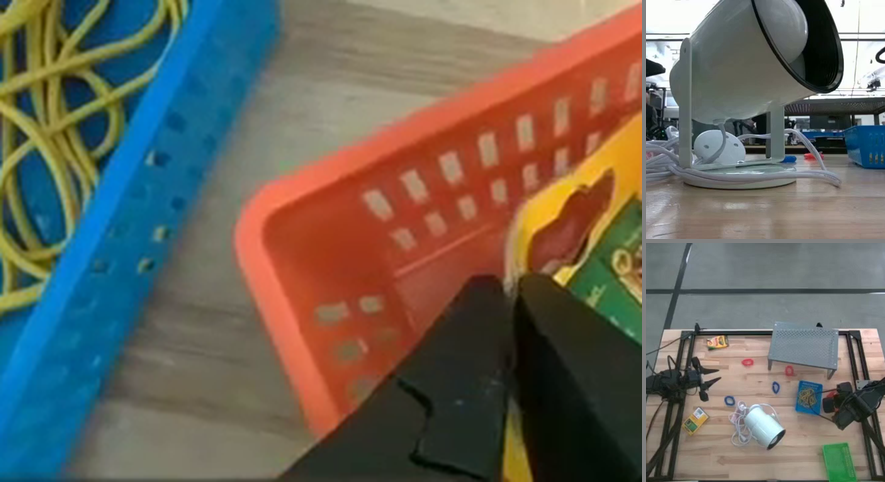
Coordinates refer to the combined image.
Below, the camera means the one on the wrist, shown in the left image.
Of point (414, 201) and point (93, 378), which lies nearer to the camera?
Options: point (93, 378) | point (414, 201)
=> point (414, 201)
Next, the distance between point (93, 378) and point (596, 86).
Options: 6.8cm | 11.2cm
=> 11.2cm
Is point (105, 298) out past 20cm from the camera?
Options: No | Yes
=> No
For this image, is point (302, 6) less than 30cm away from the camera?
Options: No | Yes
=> Yes
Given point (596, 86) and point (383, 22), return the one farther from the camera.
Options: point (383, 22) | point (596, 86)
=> point (383, 22)
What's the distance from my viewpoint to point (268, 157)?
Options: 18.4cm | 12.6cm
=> 18.4cm
